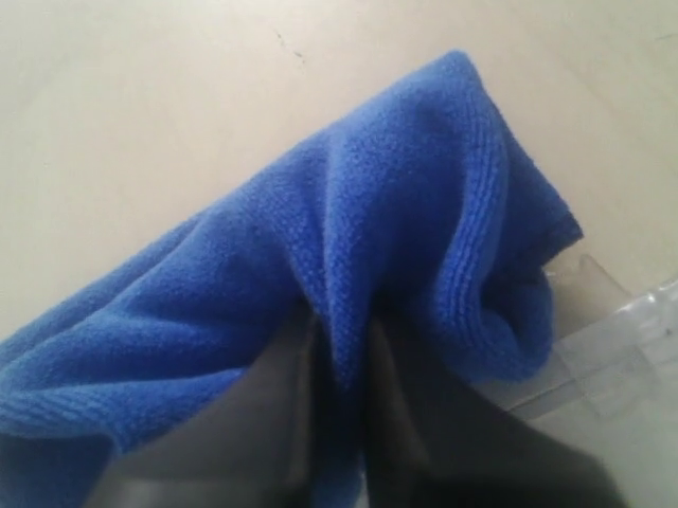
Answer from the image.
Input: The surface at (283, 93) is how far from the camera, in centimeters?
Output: About 19.9 cm from the camera.
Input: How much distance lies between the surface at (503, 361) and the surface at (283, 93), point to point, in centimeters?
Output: About 13.2 cm, straight-line.
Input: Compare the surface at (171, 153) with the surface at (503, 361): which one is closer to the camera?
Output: The surface at (503, 361) is closer.
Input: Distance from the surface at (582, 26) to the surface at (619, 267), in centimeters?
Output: roughly 7.7 cm
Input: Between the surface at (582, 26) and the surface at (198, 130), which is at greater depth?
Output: It's the surface at (198, 130).
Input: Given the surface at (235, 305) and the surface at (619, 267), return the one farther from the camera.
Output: My answer is the surface at (619, 267).
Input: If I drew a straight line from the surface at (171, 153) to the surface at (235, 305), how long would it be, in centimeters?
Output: 11.7 cm
